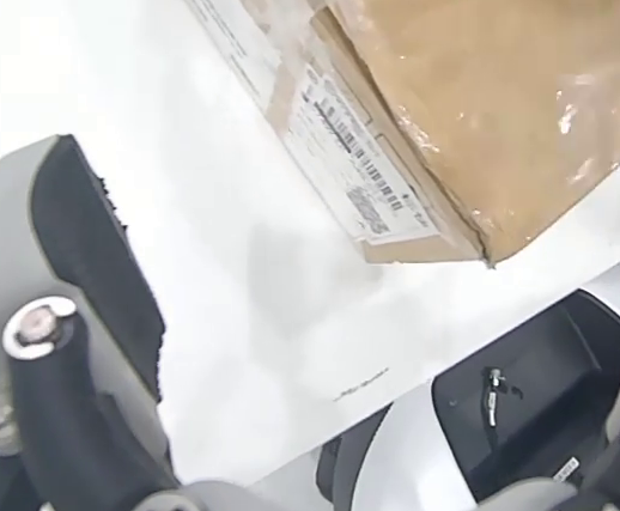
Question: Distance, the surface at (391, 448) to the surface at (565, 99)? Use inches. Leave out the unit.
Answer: 24

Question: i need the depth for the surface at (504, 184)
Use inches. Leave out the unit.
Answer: 8

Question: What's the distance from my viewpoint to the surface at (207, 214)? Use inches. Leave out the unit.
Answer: 13

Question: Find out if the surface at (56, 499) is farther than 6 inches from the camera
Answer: No.

